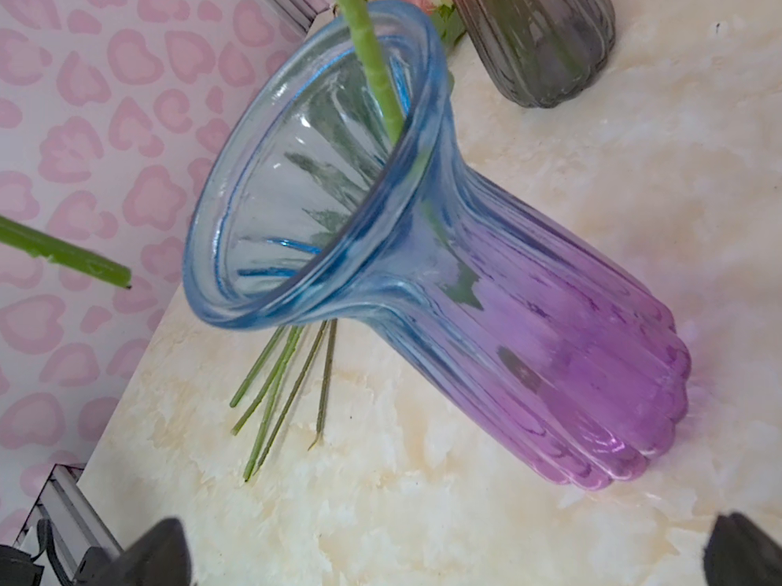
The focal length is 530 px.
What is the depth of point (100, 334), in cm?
73.3
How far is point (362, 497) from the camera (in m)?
0.36
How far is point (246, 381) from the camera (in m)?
0.51
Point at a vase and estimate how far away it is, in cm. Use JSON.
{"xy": [485, 284], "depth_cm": 17.0}
